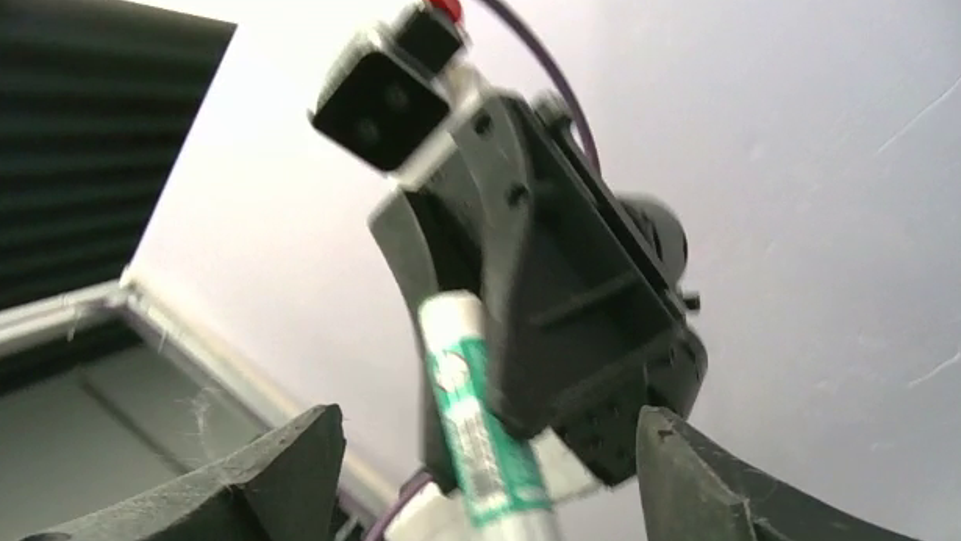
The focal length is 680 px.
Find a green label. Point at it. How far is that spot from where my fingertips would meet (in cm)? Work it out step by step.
Where the fingertips would meet: pixel (485, 420), depth: about 14.9 cm
Green label: pixel (499, 477), depth: about 15.7 cm
Ahead = object depth - fingertip depth = 15.7 - 14.9 = 0.8 cm
Right of the fingertips: about 0.3 cm
Down from the fingertips: about 1.4 cm
Straight-line distance = sqrt(ahead^2 + right^2 + down^2) = sqrt(0.8^2 + 0.3^2 + 1.4^2) = 1.6 cm
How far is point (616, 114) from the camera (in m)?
0.659
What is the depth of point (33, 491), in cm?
293.7
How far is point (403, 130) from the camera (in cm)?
25.8
